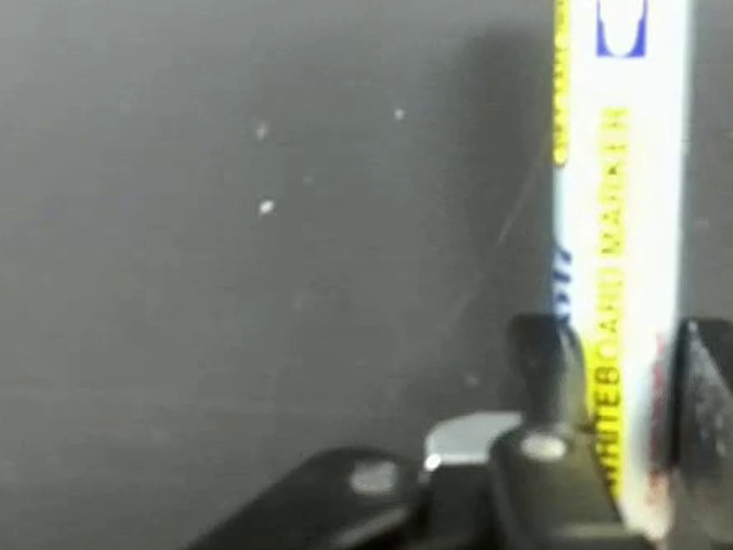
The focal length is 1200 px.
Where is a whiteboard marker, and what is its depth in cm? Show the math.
Position in the image: (622, 99)
Opposite edges: (554, 204), (684, 209)
Size in the image = √((684 − 554)² + (209 − 204)²) = 130 px
Actual size ≈ 1.8 cm
Distance = focal length × actual size ÷ size in the image = 1200 × 1.8 ÷ 130 = 16.6 cm
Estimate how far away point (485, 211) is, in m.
0.214
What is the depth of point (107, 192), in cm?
20.9
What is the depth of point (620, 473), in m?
0.171
